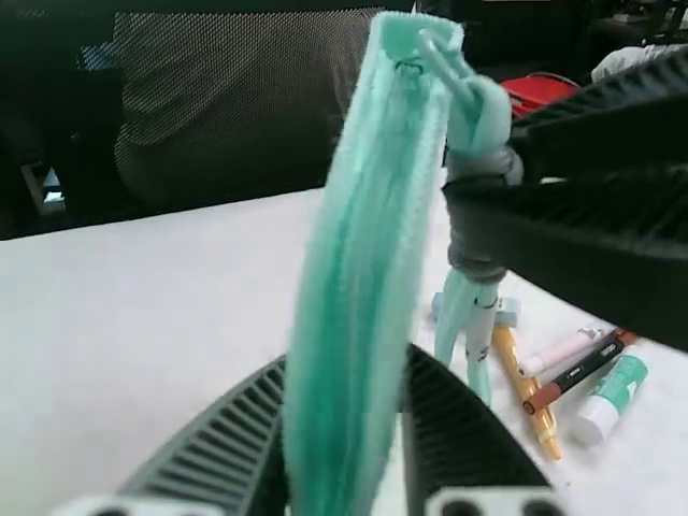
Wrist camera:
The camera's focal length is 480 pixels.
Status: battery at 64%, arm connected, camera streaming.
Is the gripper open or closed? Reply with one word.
Closed
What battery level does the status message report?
64%
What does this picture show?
A dark gripper is over a white table with a soft teal-green fabric item up close, and several pens and a green-and-white tube lie on the right.
Using depth, how far is the soft green pouch at (366,215) from the pens at (574,374), in inches?
9.8 inches
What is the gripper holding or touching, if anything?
It is holding a soft teal-green item that looks like a fabric pouch.
